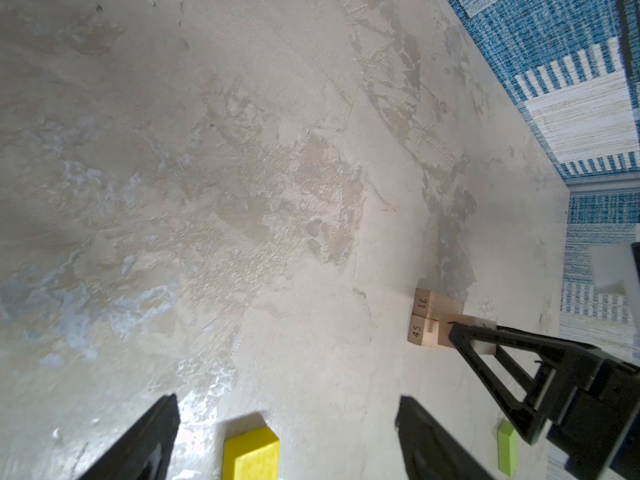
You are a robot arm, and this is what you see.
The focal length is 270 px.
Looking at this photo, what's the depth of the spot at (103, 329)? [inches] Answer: roughly 4.6in
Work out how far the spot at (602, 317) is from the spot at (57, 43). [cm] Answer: roughly 94.3cm
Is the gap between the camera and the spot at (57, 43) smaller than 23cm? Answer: yep
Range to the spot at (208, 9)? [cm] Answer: roughly 14.4cm
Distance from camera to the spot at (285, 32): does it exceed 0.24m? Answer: nope
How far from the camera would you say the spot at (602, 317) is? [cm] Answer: roughly 67.5cm
